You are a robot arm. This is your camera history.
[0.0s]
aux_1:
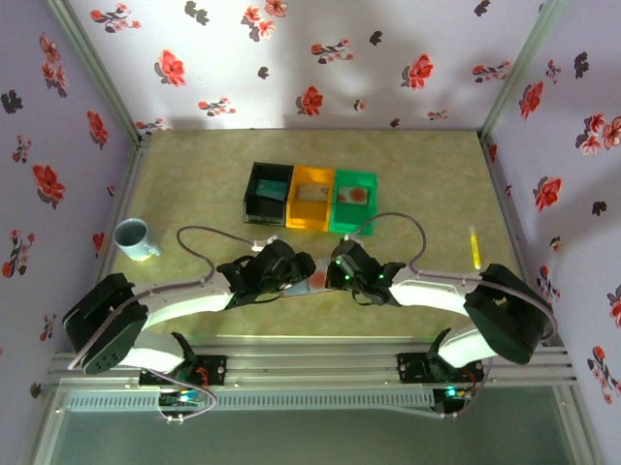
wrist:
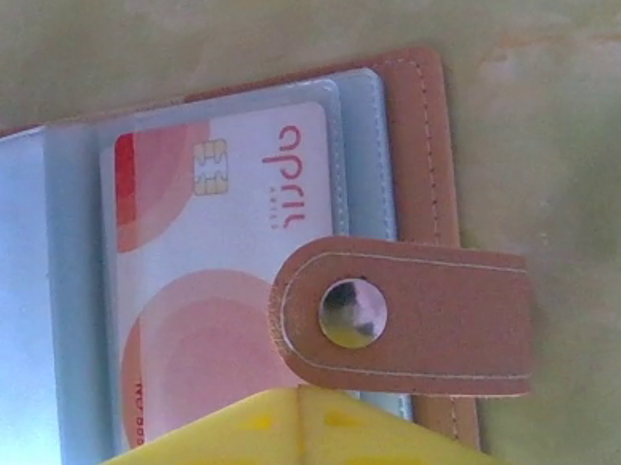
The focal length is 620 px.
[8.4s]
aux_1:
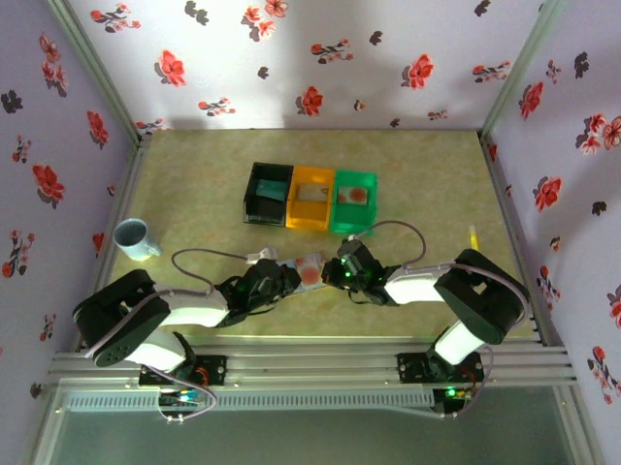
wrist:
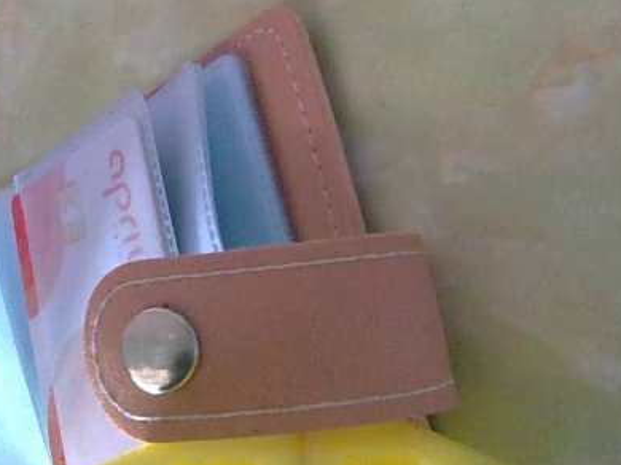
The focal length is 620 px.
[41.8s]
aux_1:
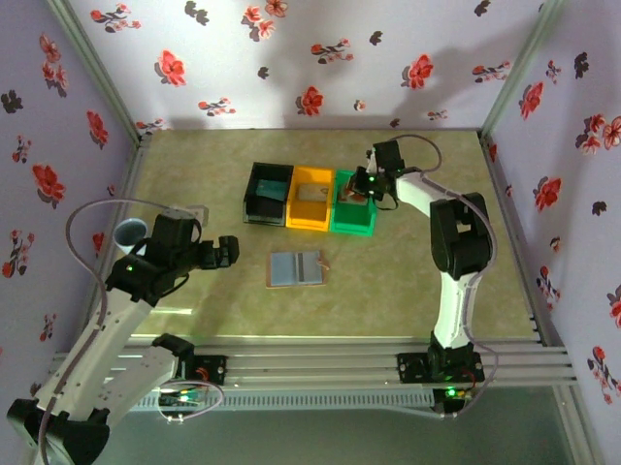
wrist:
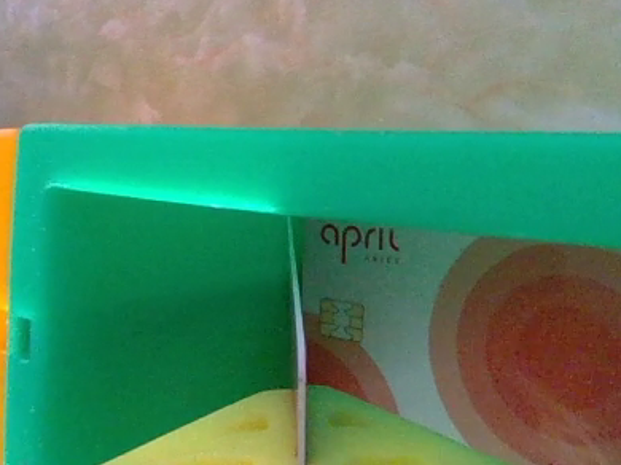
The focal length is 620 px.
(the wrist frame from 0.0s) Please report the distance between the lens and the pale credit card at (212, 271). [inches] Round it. ~5 inches
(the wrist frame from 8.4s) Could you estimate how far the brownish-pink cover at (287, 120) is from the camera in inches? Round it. ~4 inches
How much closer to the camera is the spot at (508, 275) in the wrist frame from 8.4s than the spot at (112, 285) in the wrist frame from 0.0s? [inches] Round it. 2 inches
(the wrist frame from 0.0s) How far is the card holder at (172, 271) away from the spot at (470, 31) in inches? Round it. ~3 inches
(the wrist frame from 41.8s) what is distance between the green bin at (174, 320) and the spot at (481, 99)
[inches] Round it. ~3 inches
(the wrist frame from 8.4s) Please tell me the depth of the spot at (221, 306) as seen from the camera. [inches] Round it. ~3 inches
